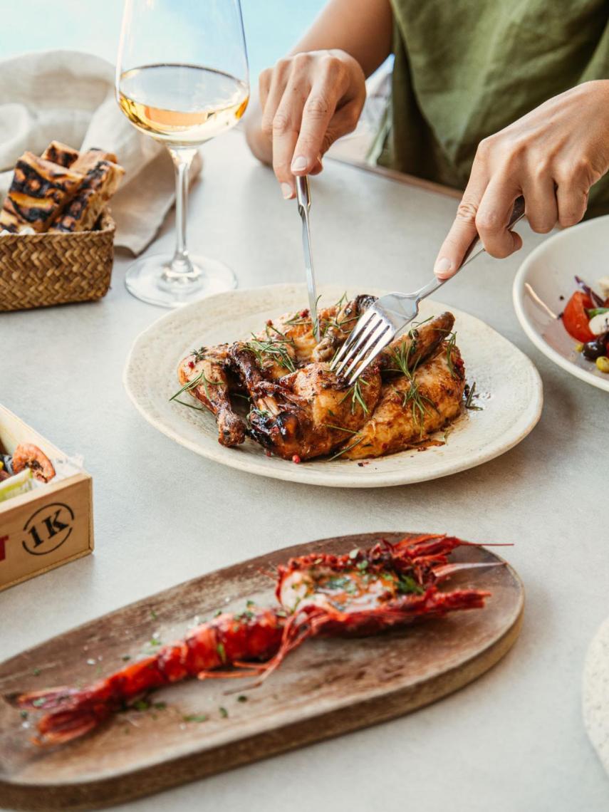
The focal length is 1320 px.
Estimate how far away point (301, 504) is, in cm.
77.7
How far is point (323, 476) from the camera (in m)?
0.745
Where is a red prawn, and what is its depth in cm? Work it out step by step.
Position in the image: (277, 630)
Edge pixels: (40, 720), (475, 545)
Apparent size = √((475 − 40)² + (720 − 545)²) = 469 px
Real size ≈ 23.3 cm
Depth = focal length × real size / apparent size = 1320 × 23.3 / 469 = 65.6 cm
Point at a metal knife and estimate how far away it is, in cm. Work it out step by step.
Position in the image: (306, 246)
Edge pixels: (301, 176), (316, 340)
Apparent size = √((316 − 301)² + (340 − 176)²) = 165 px
Real size ≈ 11.4 cm
Depth = focal length × real size / apparent size = 1320 × 11.4 / 165 = 91.2 cm
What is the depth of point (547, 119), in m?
0.868
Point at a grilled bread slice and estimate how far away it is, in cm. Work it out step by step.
Position in the image: (90, 197)
Edge pixels: (65, 231), (116, 163)
Apparent size = √((116 − 65)² + (231 − 163)²) = 85 px
Real size ≈ 6.1 cm
Depth = focal length × real size / apparent size = 1320 × 6.1 / 85 = 94.7 cm
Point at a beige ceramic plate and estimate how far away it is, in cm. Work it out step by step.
Position in the image: (407, 467)
Edge pixels: (127, 366), (537, 418)
Apparent size = √((537 − 127)² + (418 − 366)²) = 413 px
Real size ≈ 25.9 cm
Depth = focal length × real size / apparent size = 1320 × 25.9 / 413 = 82.8 cm
